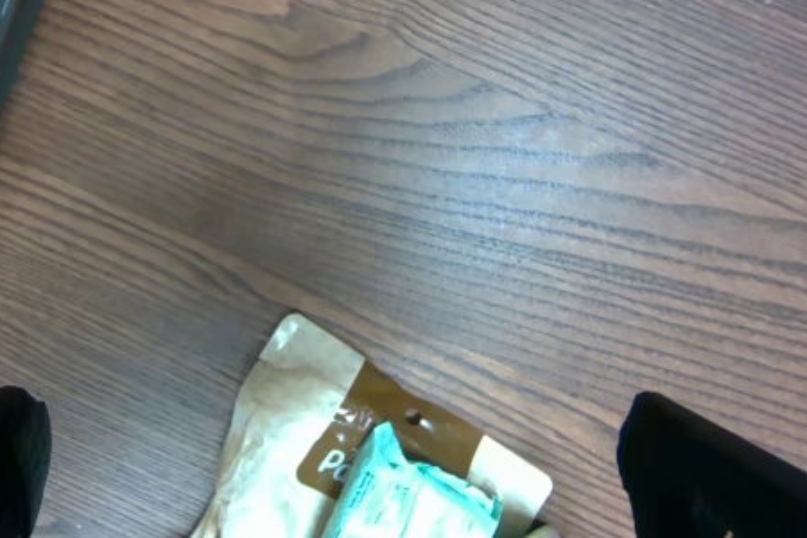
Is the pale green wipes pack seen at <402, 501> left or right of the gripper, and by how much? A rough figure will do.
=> Measured sideways from the fingers, the position of the pale green wipes pack seen at <402, 501> is 4 centimetres to the right.
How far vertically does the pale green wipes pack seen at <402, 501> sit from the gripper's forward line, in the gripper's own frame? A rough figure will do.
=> For the arm to point straight at the pale green wipes pack seen at <402, 501>, its up/down shift in the gripper's own frame is 15 centimetres down.
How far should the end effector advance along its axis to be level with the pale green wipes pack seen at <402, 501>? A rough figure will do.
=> Projected onto the approach axis, the distance from the fingertips to the pale green wipes pack seen at <402, 501> comes to 10 centimetres.
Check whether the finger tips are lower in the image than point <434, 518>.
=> No.
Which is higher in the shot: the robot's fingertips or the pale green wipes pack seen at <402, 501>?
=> In the shot, the robot's fingertips appear higher than the pale green wipes pack seen at <402, 501>.
